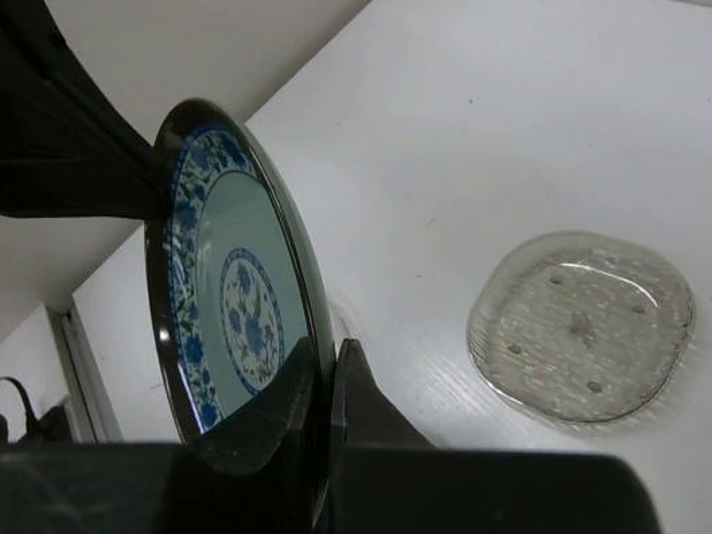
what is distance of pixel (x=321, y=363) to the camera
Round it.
about 5 in
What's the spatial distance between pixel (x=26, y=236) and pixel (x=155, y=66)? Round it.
about 11 in
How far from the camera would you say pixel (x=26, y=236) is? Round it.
about 27 in
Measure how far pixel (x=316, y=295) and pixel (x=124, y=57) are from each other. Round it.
about 25 in
